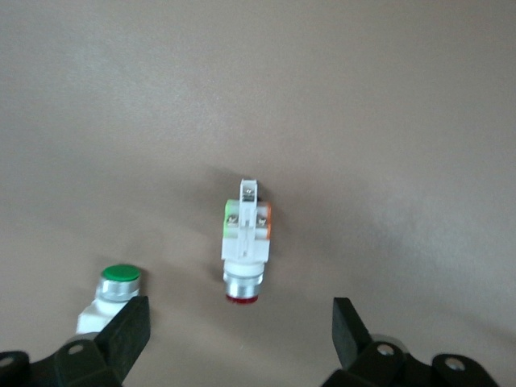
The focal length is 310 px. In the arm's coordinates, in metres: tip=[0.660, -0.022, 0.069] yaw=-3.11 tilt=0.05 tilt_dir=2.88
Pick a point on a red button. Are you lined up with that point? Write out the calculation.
Red button: pixel (243, 241)
Going straight down, the gripper lands at: (241, 282)
Offset right in the picture ~ 0.002 m
Offset up in the picture ~ 0.029 m
Picture right, in the arm's axes = (cos(yaw), sin(yaw)) = (cos(-3.11), sin(-3.11)) = (-1.000, -0.032)
Picture up, in the arm's axes = (-sin(yaw), cos(yaw)) = (0.032, -1.000)
Move = offset right * picture right + offset up * picture up = 0.002 * (-1.000, -0.032) + 0.029 * (0.032, -1.000) = (-0.001, -0.029) m
Target = tip + move = (0.660, -0.022) + (-0.001, -0.029) = (0.659, -0.051) m
Distance to move = sqrt((-0.001)**2 + (-0.029)**2) = 0.029 m
Lined up (within 0.02 m)? 0.029 >= 0.02, so no
